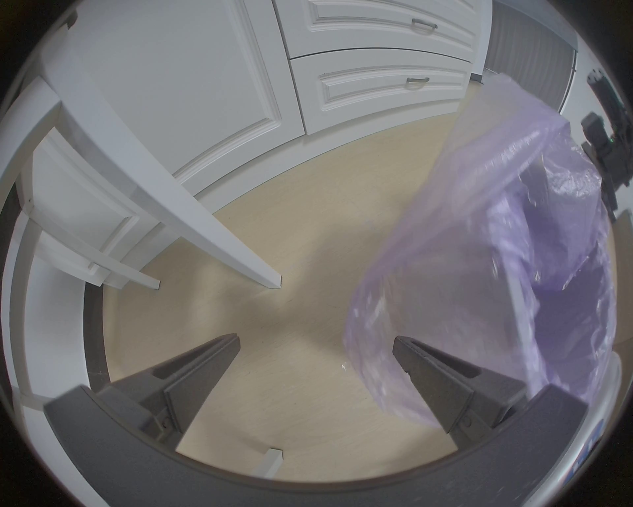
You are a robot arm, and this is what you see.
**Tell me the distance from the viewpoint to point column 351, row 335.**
It's about 0.265 m away.

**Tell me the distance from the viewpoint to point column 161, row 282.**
It's about 0.370 m away.

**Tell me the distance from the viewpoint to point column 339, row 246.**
It's about 0.333 m away.

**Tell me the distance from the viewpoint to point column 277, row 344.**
It's about 0.275 m away.

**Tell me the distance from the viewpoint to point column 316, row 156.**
It's about 0.450 m away.

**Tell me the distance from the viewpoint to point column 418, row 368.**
It's about 0.065 m away.

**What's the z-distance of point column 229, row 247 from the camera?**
0.170 m or so.

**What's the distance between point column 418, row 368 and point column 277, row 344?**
It's about 0.261 m.

